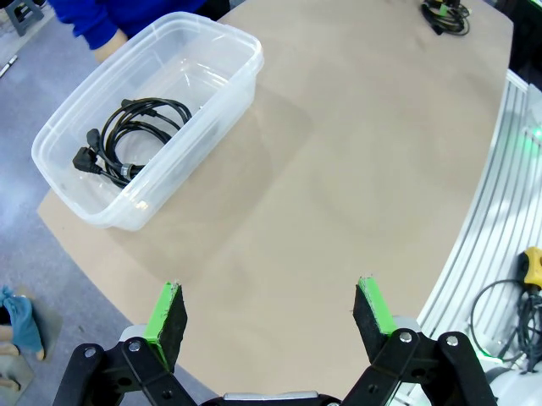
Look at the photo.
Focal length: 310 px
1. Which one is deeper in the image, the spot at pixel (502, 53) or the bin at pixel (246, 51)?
the spot at pixel (502, 53)
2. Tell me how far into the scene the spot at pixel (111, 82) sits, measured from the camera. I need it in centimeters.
41 centimeters
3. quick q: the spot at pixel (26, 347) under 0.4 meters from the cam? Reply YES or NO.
NO
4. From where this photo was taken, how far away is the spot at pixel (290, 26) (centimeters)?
55 centimeters
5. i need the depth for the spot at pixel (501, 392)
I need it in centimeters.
30 centimeters
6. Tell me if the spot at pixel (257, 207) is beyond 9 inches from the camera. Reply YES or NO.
YES
